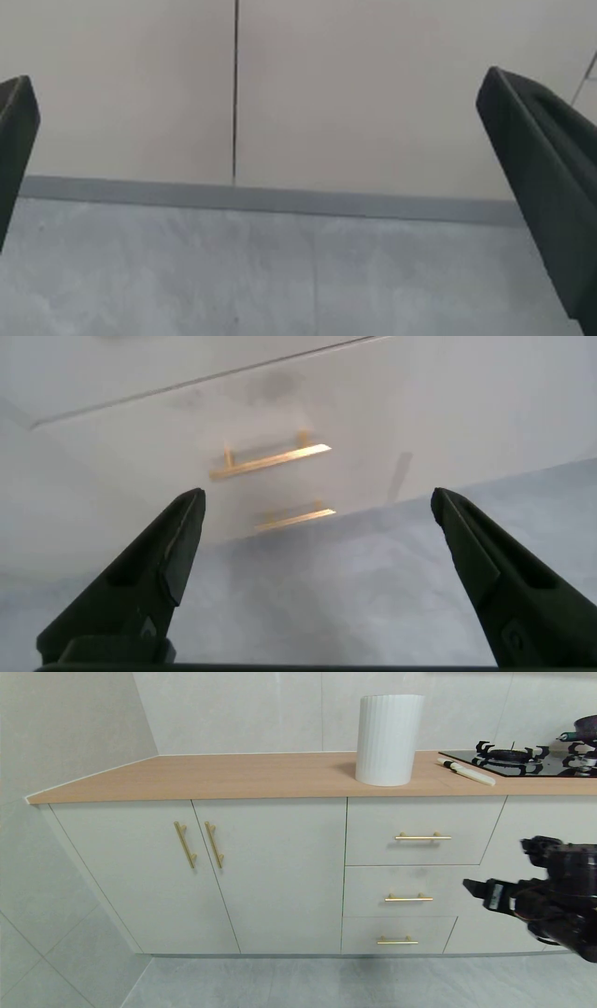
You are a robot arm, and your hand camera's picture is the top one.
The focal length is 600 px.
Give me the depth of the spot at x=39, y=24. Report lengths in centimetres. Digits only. 67.7
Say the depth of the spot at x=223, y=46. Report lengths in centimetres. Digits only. 71.5
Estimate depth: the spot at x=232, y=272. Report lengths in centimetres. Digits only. 93.8
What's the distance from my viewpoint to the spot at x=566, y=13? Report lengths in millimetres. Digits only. 696
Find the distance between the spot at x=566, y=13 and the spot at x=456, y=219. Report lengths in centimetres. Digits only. 42.5
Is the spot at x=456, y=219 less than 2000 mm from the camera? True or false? true
